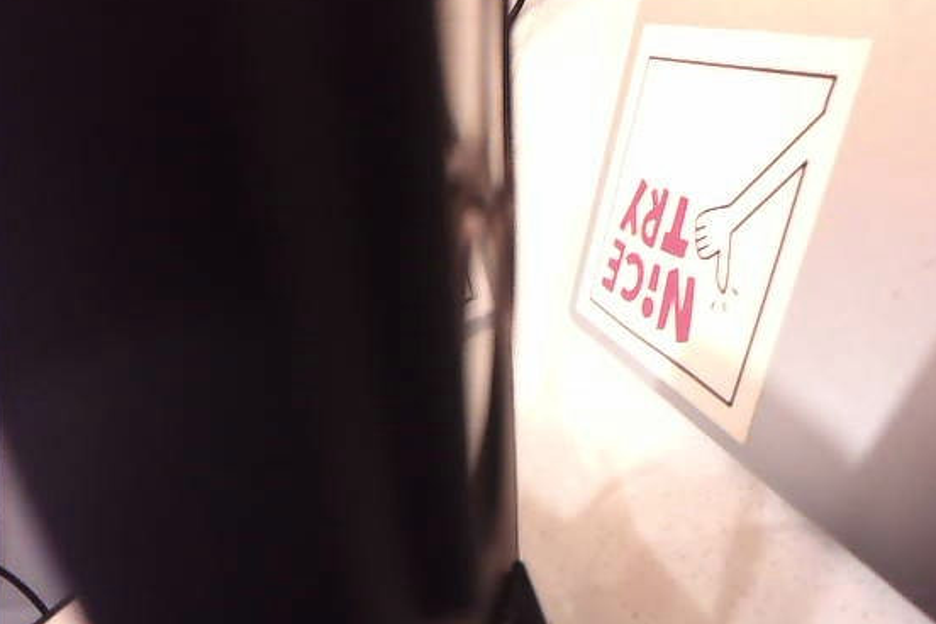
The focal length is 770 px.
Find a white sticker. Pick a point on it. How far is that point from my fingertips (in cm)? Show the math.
Where the fingertips would meet: pixel (473, 597), depth: about 9.6 cm
White sticker: pixel (733, 117), depth: about 18.9 cm
Ahead = object depth - fingertip depth = 18.9 - 9.6 = 9.3 cm
Right of the fingertips: about 5.5 cm
Down from the fingertips: about -8.1 cm
Straight-line distance = sqrt(ahead^2 + right^2 + down^2) = sqrt(9.3^2 + 5.5^2 + (-8.1)^2) = 13.5 cm
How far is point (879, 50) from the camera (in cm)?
15.1
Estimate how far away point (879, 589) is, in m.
0.167
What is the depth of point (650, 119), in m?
0.223
